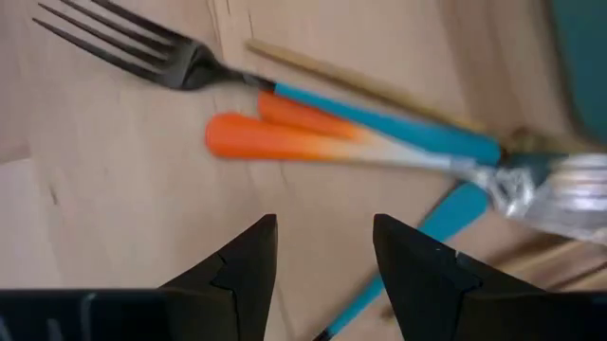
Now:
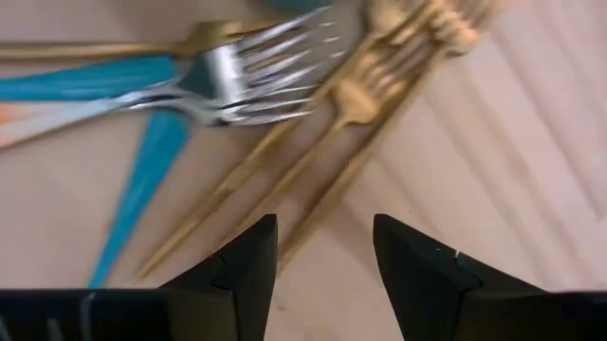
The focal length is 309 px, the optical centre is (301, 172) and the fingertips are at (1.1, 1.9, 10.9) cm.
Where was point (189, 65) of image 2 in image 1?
[504, 159]
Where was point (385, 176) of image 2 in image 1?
out of view
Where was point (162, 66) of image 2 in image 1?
[484, 151]
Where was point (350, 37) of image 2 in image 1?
out of view
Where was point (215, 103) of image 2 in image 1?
[507, 198]
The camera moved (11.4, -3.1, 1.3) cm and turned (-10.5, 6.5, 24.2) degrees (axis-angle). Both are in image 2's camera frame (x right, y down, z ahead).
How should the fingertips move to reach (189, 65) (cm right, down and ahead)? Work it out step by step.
Same point in image 1: (504, 159)
Lens distortion: small
With the camera's turn undone = (504, 159) rotated by (10.5, -6.5, -24.2) degrees = (432, 31)
Disparity in x = 432 - 189 = 243 px
Pixels from centre = 432 - 301 = 131 px
Depth = (focal length * move right - pixels from centre * move ahead) / disparity = (309 * 11.4 - 131 * 1.3) / 243 = (3522.6 - 170.3) / 243 = 3352.3 / 243 = 13.8 cm
Right of the camera = (x - centre x) * depth / focal length = (189 - 301) * 13.8 / 309 = -5.0 cm
Down from the camera = (y - centre y) * depth / focal length = (65 - 172) * 13.8 / 309 = -4.8 cm
Offset = (right, down, depth) - fingertips = (-5.0, -4.8, 13.8) - (1.1, 1.9, 10.9) = (-6.1, -6.7, 2.9) cm
Between the fingers? no
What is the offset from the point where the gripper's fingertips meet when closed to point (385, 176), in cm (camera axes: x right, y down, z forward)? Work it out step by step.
Same point in image 1: out of view, so can't triangulate
Depth by eye ~ 15.8 cm
Right of the camera = (x - centre x) * depth / focal length = (385 - 301) * 15.8 / 309 = 4.3 cm
Down from the camera = (y - centre y) * depth / focal length = (176 - 172) * 15.8 / 309 = 0.2 cm
Offset = (right, down, depth) - fingertips = (4.3, 0.2, 15.8) - (1.1, 1.9, 10.9) = (3.2, -1.7, 4.9) cm
Between the fingers? no
